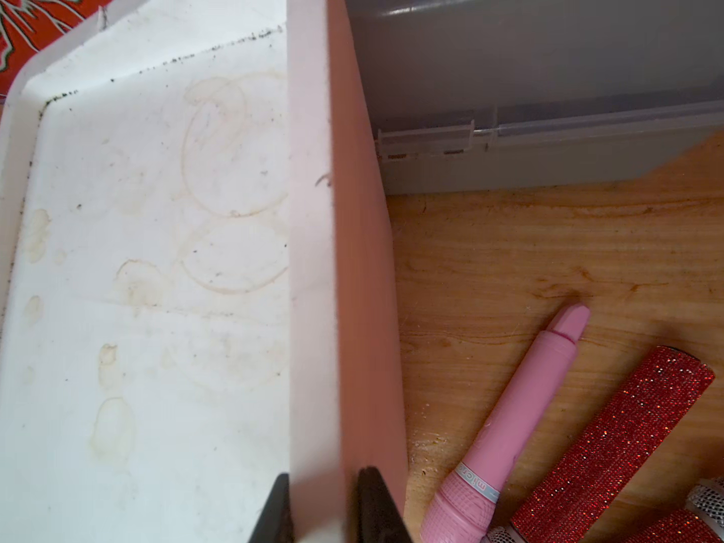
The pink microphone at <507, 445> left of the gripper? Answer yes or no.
No
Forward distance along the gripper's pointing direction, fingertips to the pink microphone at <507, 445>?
Roughly 5.5 in.
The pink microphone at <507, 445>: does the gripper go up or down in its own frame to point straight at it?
Down.
